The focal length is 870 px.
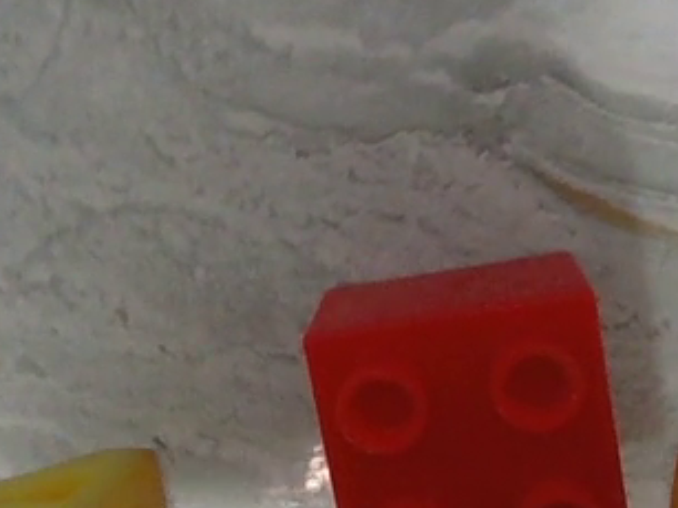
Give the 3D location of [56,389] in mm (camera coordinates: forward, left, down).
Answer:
(120, 37, 18)

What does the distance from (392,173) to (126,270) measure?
37 millimetres

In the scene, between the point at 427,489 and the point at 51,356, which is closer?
the point at 427,489

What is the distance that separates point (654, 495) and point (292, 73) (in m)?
0.07

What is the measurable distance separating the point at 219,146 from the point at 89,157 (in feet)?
0.06

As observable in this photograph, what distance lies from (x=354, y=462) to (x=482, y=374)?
0.02m

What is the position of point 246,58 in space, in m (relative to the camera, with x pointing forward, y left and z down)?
(0.107, 0.011, -0.024)

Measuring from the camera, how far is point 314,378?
3.75 inches

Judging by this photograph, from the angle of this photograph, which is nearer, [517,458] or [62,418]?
[517,458]

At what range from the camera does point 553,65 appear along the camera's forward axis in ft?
0.34

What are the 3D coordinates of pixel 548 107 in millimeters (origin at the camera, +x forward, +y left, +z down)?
(104, -26, -18)

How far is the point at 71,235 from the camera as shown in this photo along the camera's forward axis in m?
0.12

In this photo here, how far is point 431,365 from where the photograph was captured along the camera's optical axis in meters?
0.09

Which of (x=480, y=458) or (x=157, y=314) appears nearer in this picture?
(x=480, y=458)

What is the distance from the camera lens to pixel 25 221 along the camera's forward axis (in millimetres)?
115

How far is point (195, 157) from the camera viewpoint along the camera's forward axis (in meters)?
0.11

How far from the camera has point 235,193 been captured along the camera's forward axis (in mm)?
111

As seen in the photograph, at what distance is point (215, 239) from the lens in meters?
0.11

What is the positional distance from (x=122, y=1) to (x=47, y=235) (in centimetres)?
3.2

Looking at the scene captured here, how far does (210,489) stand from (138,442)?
1.2cm

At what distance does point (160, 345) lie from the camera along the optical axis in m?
0.12
